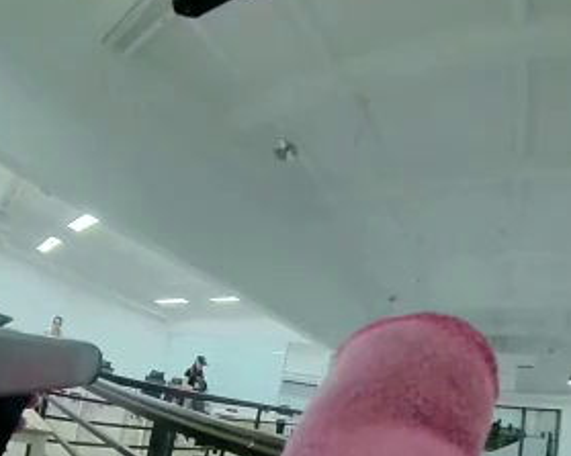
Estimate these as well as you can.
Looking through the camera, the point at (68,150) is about 2.3m away.
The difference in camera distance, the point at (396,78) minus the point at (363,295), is -2.8m.
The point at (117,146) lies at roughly 2.6m from the camera.
